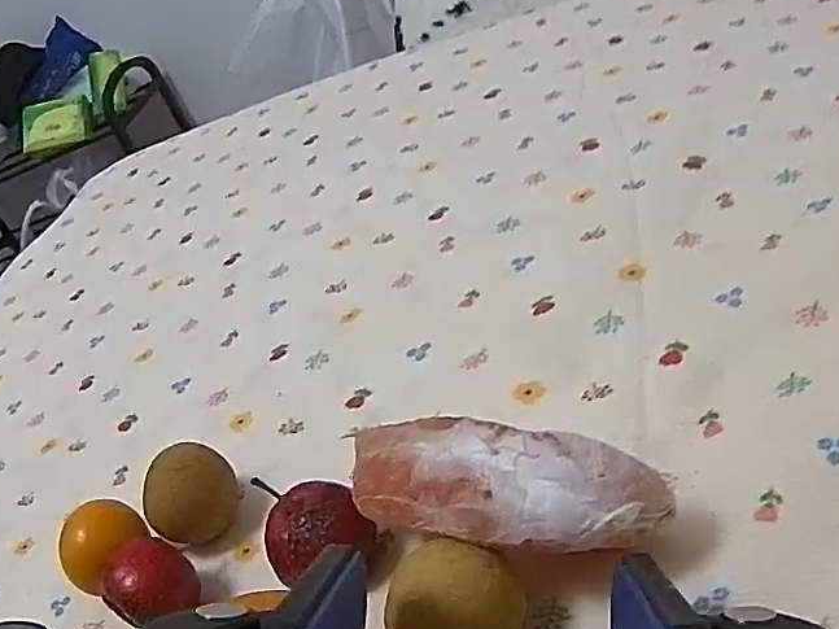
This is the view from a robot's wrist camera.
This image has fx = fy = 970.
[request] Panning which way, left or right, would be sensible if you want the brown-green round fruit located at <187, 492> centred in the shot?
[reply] left
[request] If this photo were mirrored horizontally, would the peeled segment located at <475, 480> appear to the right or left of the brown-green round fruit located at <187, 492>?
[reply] left
